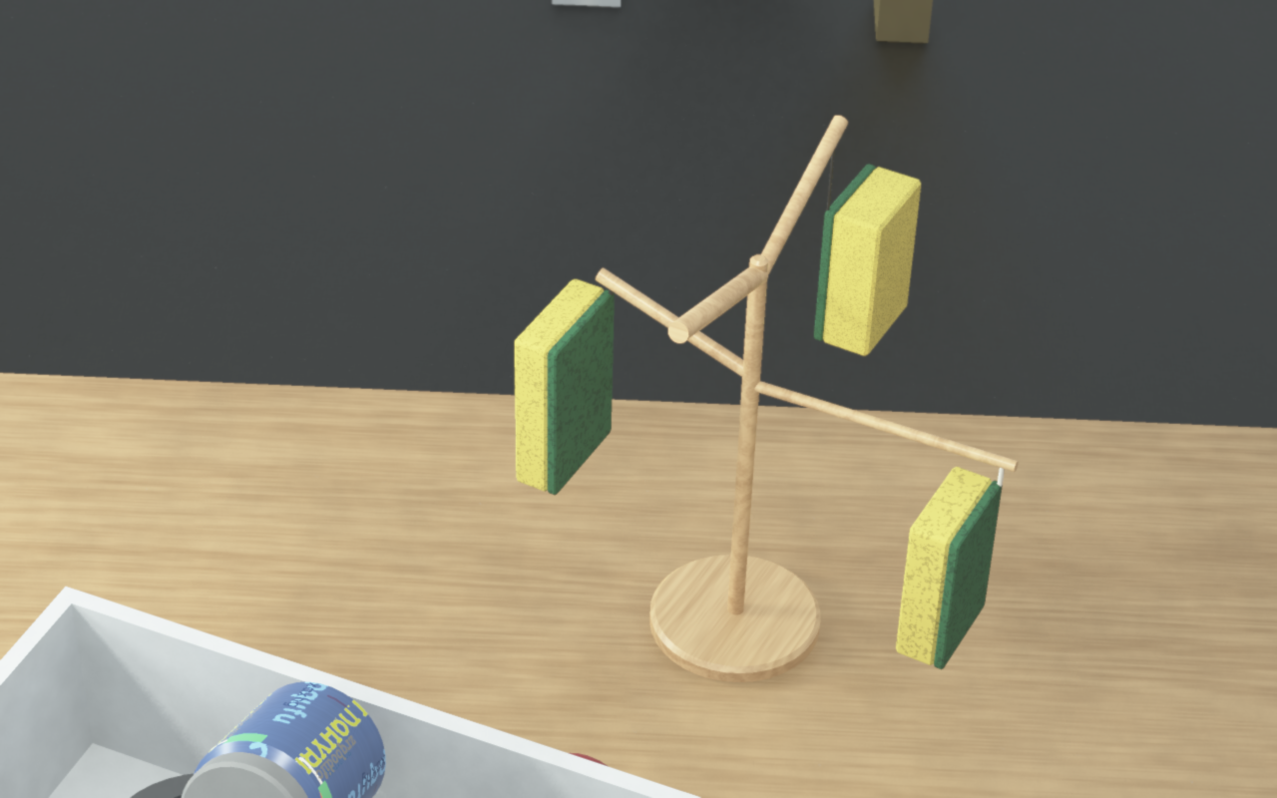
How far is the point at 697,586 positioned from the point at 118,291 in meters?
1.921

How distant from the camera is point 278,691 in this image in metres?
1.438

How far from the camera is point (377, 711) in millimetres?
1468

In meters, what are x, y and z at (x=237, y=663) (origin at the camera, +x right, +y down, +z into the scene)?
(-0.228, 0.151, 1.493)

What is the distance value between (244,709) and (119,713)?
98 mm

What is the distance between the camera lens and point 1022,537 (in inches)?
69.59

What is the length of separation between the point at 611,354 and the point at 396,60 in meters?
2.386

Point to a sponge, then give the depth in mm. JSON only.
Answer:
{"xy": [948, 567], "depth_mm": 1488}

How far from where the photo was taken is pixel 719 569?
171.5 centimetres

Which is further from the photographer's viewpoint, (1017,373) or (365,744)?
(1017,373)

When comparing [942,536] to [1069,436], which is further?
[1069,436]

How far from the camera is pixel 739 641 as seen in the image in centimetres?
166.3

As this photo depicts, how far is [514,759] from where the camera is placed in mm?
1444

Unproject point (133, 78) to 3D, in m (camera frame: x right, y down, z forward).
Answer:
(-0.744, -0.472, 3.867)

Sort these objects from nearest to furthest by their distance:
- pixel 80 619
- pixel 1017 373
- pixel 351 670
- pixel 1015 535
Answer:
pixel 80 619, pixel 351 670, pixel 1015 535, pixel 1017 373

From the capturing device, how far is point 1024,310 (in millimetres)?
3481

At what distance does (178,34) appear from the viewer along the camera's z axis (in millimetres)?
3965

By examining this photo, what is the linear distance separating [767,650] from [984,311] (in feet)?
6.163
